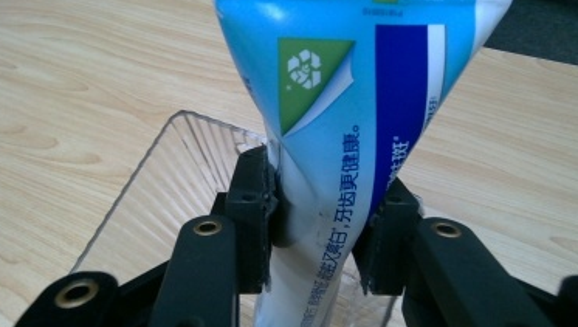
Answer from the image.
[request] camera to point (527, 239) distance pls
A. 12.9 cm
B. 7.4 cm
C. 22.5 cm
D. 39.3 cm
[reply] C. 22.5 cm
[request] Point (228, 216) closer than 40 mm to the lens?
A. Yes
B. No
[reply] B. No
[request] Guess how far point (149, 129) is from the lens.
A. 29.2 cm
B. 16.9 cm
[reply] A. 29.2 cm
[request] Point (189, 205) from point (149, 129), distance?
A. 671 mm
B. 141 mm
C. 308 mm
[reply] B. 141 mm
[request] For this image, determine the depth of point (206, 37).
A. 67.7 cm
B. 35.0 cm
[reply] B. 35.0 cm
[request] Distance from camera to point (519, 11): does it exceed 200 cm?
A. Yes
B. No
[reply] B. No
